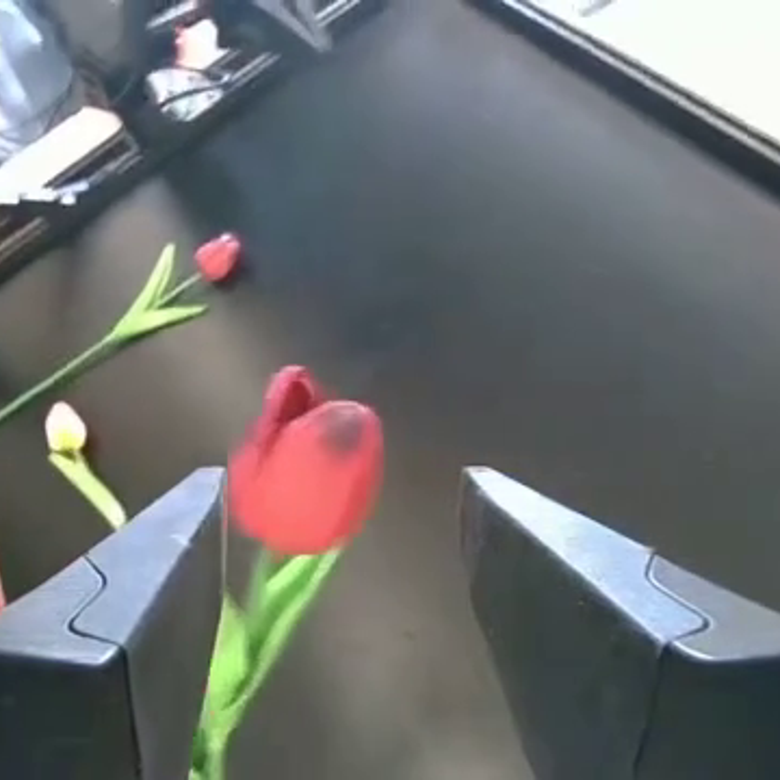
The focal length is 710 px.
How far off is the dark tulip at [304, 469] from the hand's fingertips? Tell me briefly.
2.6 in away.
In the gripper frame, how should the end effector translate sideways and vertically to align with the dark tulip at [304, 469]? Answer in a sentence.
The gripper should go 0.3 in to the left and 1.0 in down.
